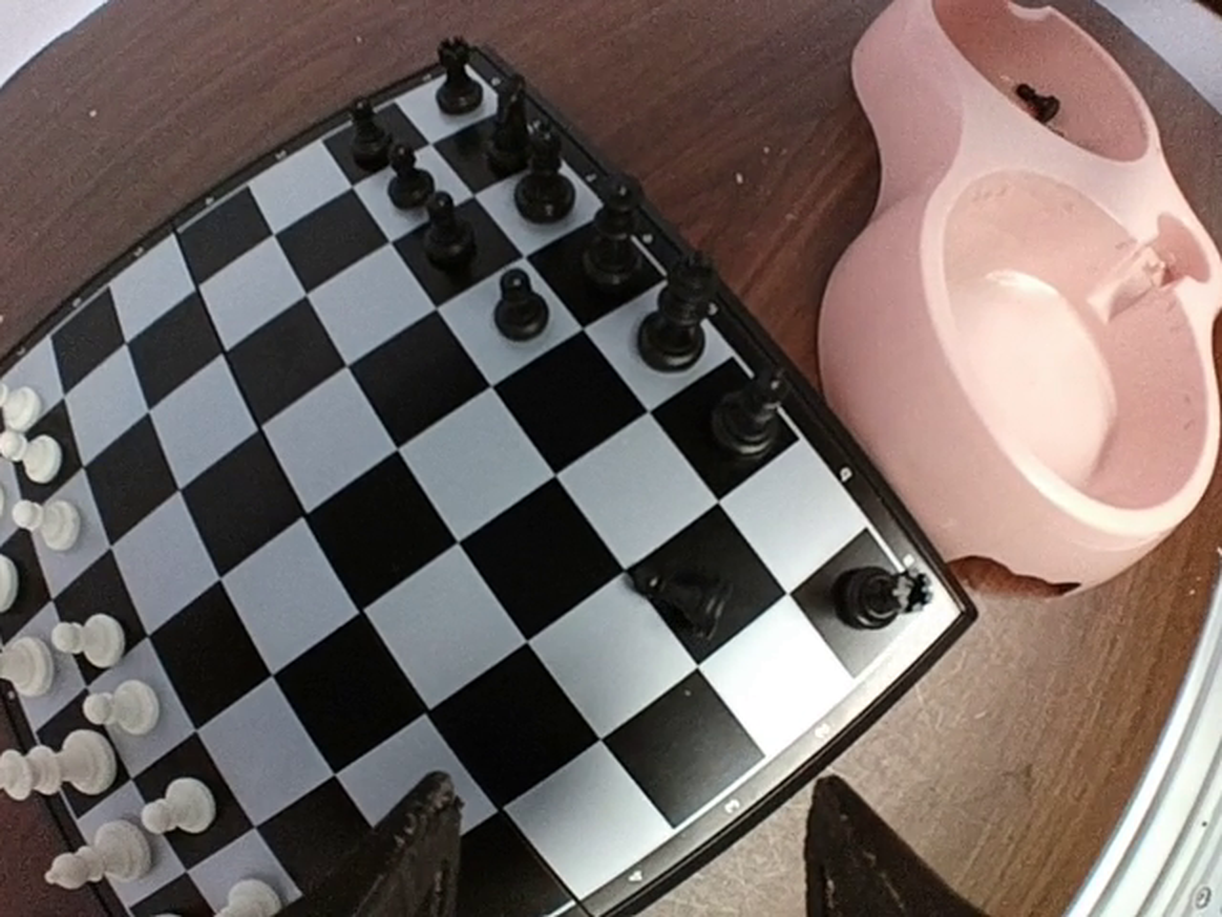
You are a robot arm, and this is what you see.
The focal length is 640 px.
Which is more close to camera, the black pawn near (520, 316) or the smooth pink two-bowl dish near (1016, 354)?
black pawn
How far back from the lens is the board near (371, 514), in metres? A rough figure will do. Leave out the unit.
0.16
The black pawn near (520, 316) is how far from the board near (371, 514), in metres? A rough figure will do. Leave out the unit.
0.07
